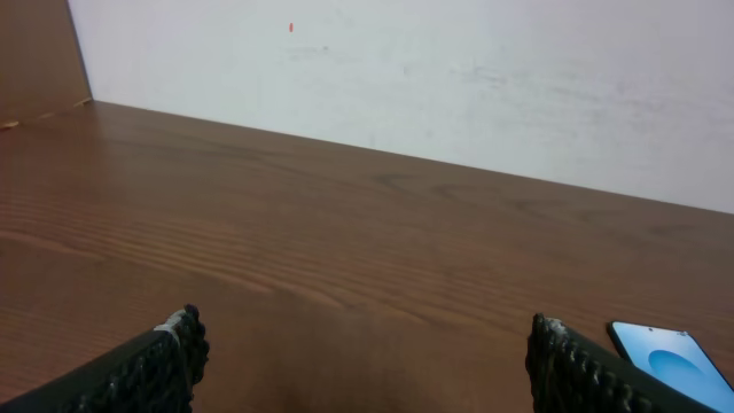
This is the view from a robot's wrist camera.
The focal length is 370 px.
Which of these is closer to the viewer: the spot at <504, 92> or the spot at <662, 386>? It looks like the spot at <662, 386> is nearer.
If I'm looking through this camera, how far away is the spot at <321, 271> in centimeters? I'd say 35.6 centimetres.
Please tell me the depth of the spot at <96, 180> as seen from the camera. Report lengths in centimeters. 43.6 centimetres, roughly.
